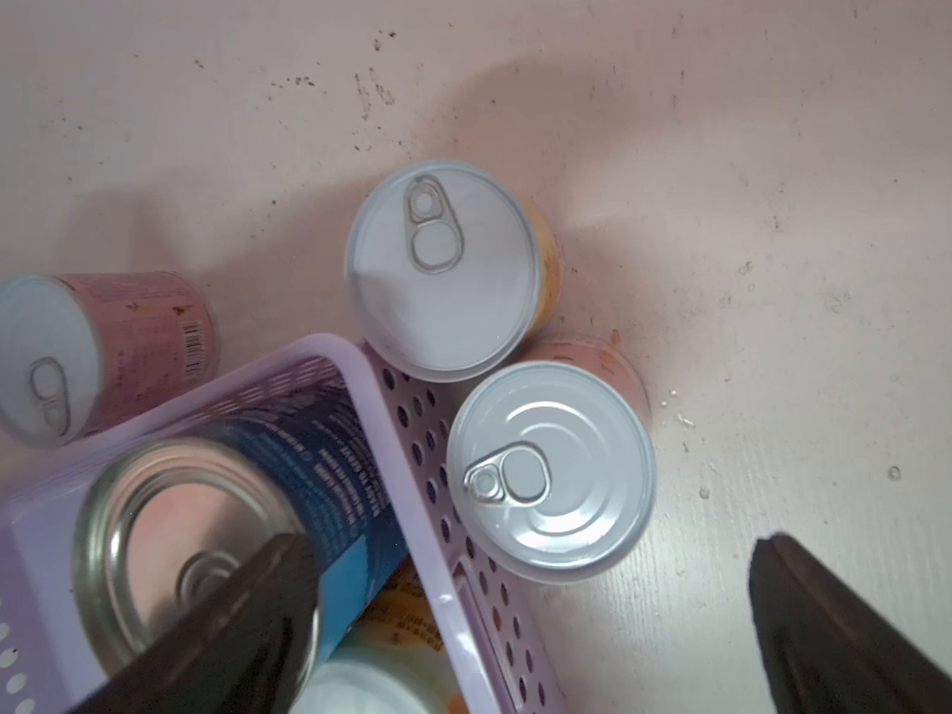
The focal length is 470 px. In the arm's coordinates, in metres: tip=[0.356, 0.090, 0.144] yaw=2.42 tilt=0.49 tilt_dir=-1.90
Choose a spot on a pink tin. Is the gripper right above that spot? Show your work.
Pink tin: at (93, 356)
Going straight down, the gripper lands at: (584, 443)
Error right in the image ≈ -0.222 m
Error up in the image ≈ 0.019 m
Image right, in the arm's axes = (cos(yaw), sin(yaw)) = (cos(2.42), sin(2.42)) = (-0.751, 0.661)
Image up, in the arm's axes = (-sin(yaw), cos(yaw)) = (-0.661, -0.751)
Move = error right × image right + error up × image up = -0.222 × (-0.751, 0.661) + 0.019 × (-0.661, -0.751) = (0.154, -0.161) m
New position = tip + move = (0.356, 0.090) + (0.154, -0.161) = (0.510, -0.071) m
Length of the move = √(0.154² + (-0.161)²) = 0.223 m
Lined up (within 0.02 m)? 0.223 ≥ 0.02, so no
